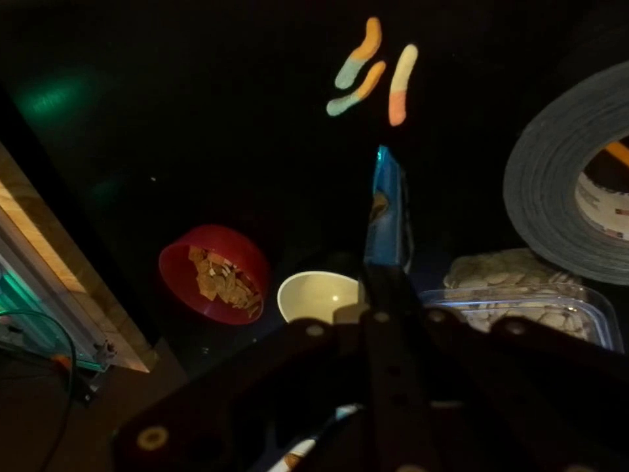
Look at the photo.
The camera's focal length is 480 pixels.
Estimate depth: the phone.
can't see any phone
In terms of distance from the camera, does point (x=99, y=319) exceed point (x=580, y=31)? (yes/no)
yes
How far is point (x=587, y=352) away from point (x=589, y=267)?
23.3 cm
